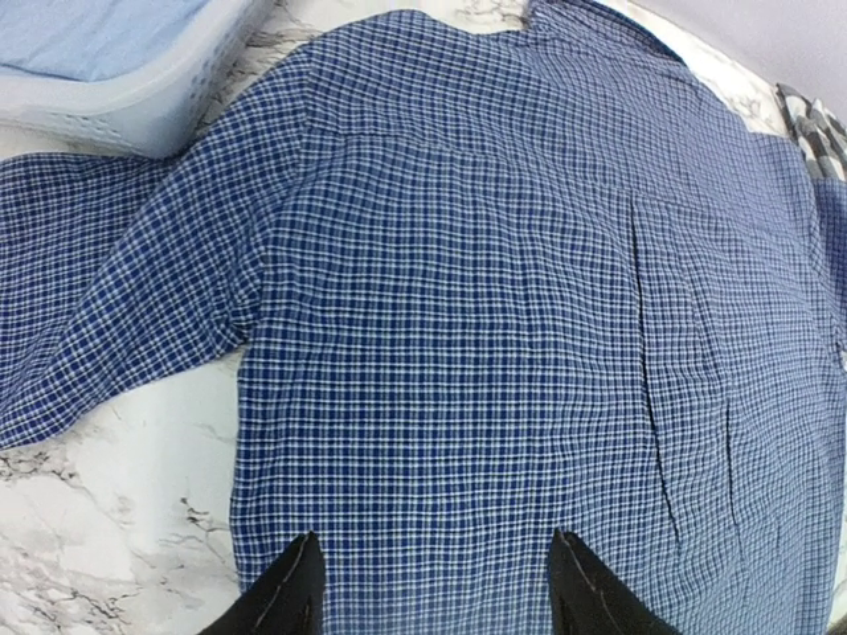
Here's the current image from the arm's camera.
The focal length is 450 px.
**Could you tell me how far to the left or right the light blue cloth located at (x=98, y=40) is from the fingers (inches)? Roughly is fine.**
left by 7

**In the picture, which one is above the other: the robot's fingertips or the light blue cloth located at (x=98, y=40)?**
the light blue cloth located at (x=98, y=40)

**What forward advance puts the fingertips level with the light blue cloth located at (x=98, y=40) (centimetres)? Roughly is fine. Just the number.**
16

